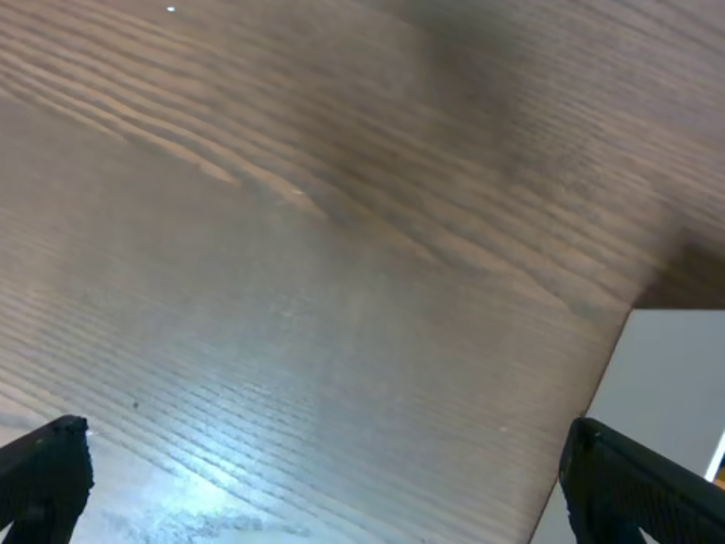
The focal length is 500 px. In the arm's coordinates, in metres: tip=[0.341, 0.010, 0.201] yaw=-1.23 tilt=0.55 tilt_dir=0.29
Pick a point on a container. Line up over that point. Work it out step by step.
Container: pixel (693, 377)
Going straight down, the gripper lands at: (307, 359)
Offset right in the image ≈ 0.185 m
Offset up in the image ≈ -0.003 m
Image right, in the arm's axes = (cos(yaw), sin(yaw)) = (cos(-1.23), sin(-1.23)) = (0.334, -0.942)
Image up, in the arm's axes = (-sin(yaw), cos(yaw)) = (0.942, 0.334)
Move = offset right × image right + offset up × image up = 0.185 × (0.334, -0.942) + (-0.003) × (0.942, 0.334) = (0.059, -0.175) m
Goal = tip + move = (0.341, 0.010) + (0.059, -0.175) = (0.400, -0.165) m
Length of the move = √(0.059² + (-0.175)²) = 0.185 m
Lined up to begin with (within 0.02 m)? 0.185 ≥ 0.02, so no
